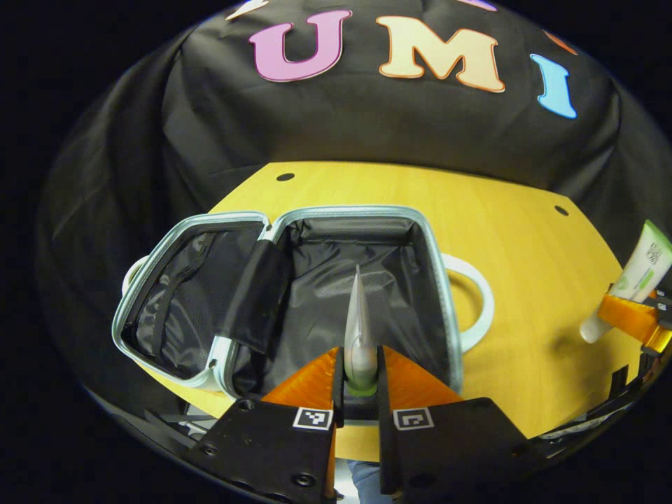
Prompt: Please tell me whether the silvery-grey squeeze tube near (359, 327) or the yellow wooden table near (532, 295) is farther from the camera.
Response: The yellow wooden table.

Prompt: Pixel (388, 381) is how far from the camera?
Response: Approx. 9.1 centimetres.

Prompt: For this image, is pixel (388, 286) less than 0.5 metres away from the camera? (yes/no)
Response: Yes.

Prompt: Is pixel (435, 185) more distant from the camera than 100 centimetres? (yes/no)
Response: No.

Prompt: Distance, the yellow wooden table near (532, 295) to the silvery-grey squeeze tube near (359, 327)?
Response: Approx. 34.4 centimetres.

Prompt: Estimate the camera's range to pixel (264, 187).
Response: Approx. 60.8 centimetres.

